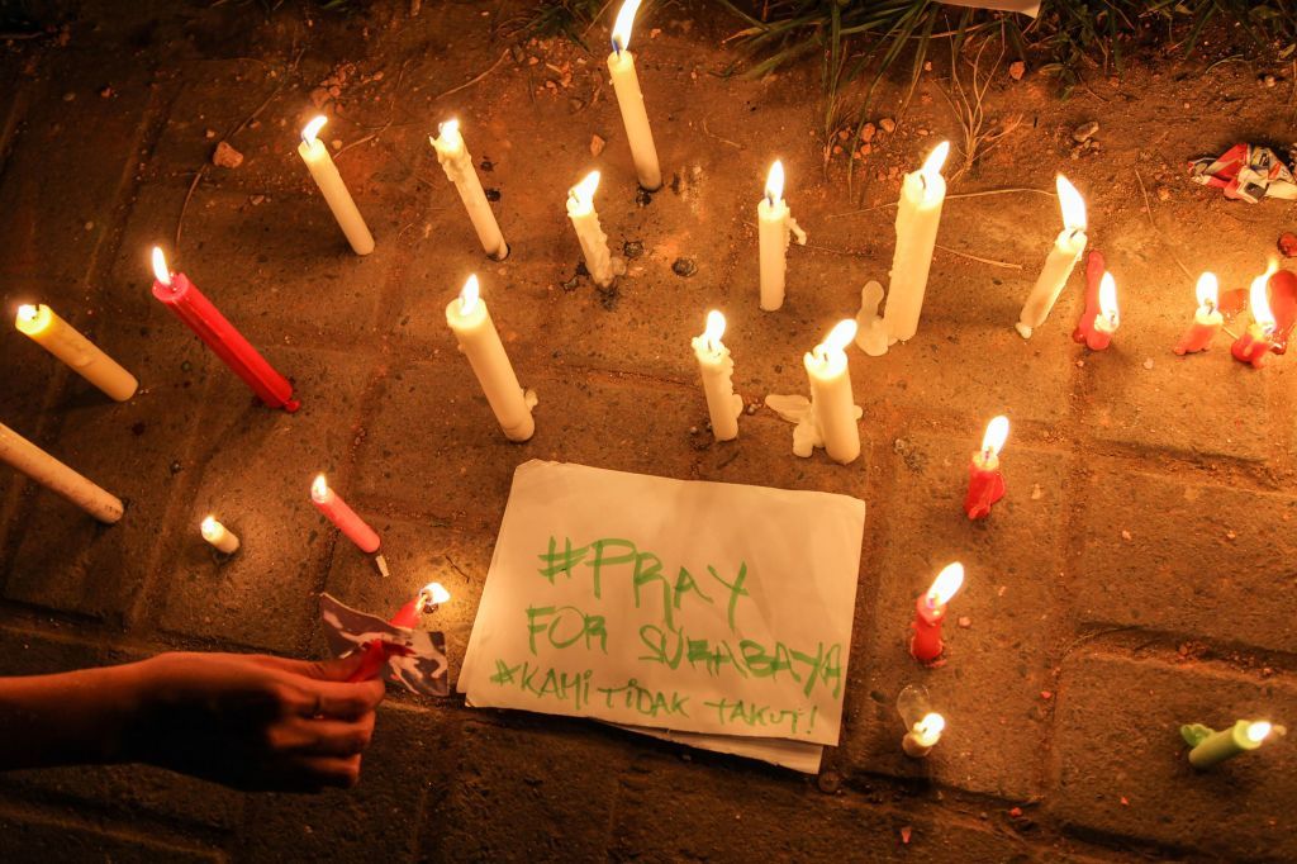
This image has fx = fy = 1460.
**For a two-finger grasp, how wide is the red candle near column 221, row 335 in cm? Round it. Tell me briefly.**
2 centimeters

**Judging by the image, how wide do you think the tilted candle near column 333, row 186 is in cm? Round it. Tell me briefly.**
The tilted candle near column 333, row 186: about 2 centimeters.

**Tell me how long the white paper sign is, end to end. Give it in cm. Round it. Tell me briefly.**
Around 24 centimeters, longest side.

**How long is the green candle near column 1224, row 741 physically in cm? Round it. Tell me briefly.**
5 centimeters.

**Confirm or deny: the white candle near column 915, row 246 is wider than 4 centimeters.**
No.

